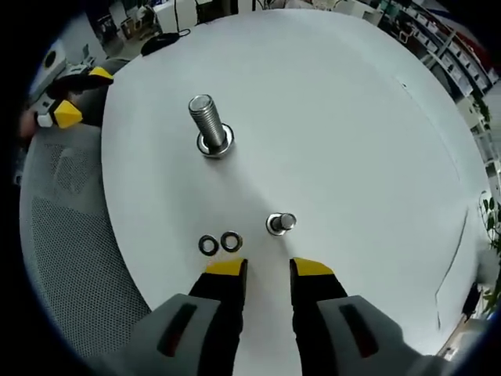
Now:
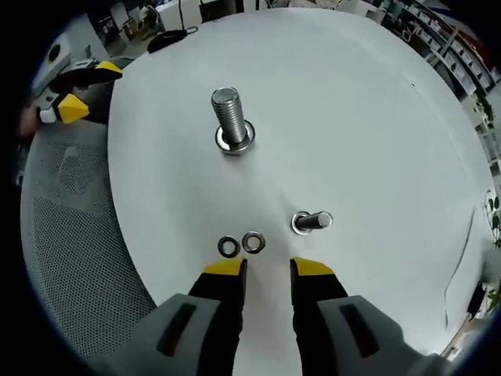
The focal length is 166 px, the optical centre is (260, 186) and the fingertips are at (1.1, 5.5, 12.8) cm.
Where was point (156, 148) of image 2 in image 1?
[145, 151]
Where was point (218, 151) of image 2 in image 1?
[199, 154]
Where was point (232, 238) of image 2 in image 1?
[211, 236]
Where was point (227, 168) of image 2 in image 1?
[208, 171]
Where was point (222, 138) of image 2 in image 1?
[203, 142]
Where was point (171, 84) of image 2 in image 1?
[160, 89]
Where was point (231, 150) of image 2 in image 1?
[211, 154]
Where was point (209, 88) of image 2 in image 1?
[195, 93]
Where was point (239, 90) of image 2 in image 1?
[215, 96]
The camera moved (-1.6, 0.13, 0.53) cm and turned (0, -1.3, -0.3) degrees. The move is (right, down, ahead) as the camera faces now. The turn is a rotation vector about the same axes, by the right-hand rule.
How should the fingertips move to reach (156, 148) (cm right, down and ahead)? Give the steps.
In image 1: (145, 151)
Lens distortion: too large to triangulate
Estimated depth ≈ 16.3 cm
Right of the camera ≈ -12.2 cm
Down from the camera ≈ -4.5 cm
Offset = (right, down, depth) - fingertips = (-12.2, -4.5, 16.3) - (1.1, 5.5, 12.8) = (-13.3, -10.0, 3.5) cm
Would closing now pinch that exact spot? no
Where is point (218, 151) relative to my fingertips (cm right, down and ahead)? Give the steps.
In image 1: (199, 154)
Lens distortion: small
Without the rotation = (199, 154) rotated by (0, 1.3, 0.3) degrees = (203, 154)
Parallax in x = 203 - 218 = -15 px
Pixels from centre = 203 - 260 = -57 px
Depth = (focal length * move right - pixels from centre * move ahead) / parallax = (166 * (-1.6) - (-57) * 0.53) / (-15) = (-265.6 - (-30.21)) / (-15) = -235.39 / (-15) = 15.7 cm
Right of the camera ≈ -4.2 cm
Down from the camera ≈ -3.5 cm
Offset = (right, down, depth) - fingertips = (-4.2, -3.5, 15.7) - (1.1, 5.5, 12.8) = (-5.3, -9.0, 2.9) cm
Would closing now pinch that exact spot? no
